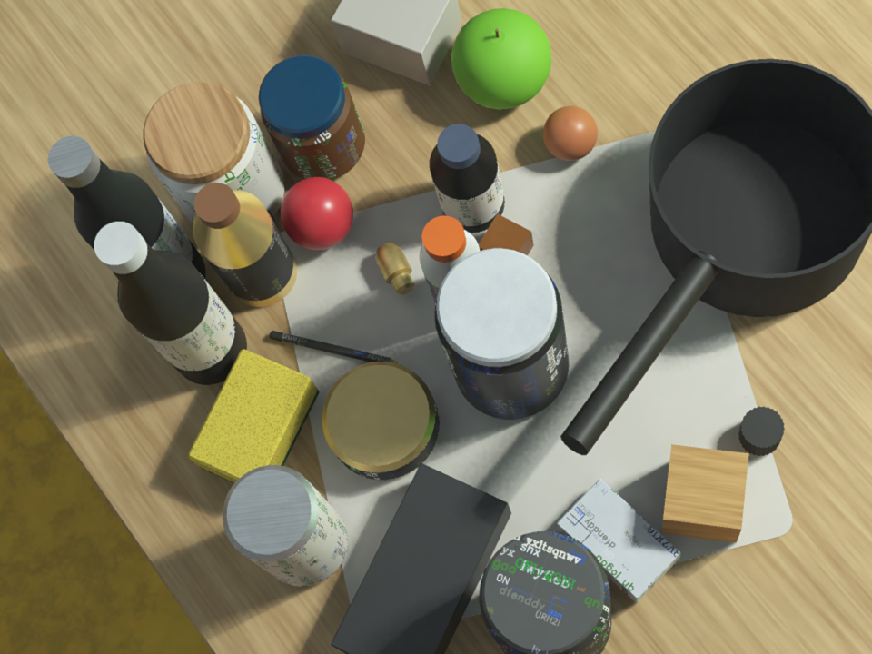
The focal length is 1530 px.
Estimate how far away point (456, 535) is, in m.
1.091
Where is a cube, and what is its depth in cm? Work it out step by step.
Position in the image: (705, 493)
Opposite edges: (700, 537), (710, 449)
Span in the image = √((710 − 700)² + (537 − 449)²) = 89 px
Physical span ≈ 6.6 cm
Distance from the camera = focal length × physical span / span in the image = 1530 × 6.6 / 89 = 113.5 cm
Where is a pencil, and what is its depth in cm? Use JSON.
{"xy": [329, 348], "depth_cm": 118.3}
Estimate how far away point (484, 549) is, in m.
1.086
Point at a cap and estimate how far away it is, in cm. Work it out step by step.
Position in the image: (761, 431)
Opposite edges: (752, 454), (770, 409)
Span in the image = √((770 − 752)² + (454 − 409)²) = 48 px
Physical span ≈ 3.5 cm
Distance from the camera = focal length × physical span / span in the image = 1530 × 3.5 / 48 = 111.6 cm
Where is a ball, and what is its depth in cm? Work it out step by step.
Position in the image: (317, 213)
Opposite edges: (317, 177), (317, 249)
Span in the image = 249 − 177 = 72 px
Physical span ≈ 5.5 cm
Distance from the camera = focal length × physical span / span in the image = 1530 × 5.5 / 72 = 116.9 cm
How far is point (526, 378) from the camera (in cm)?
105.5
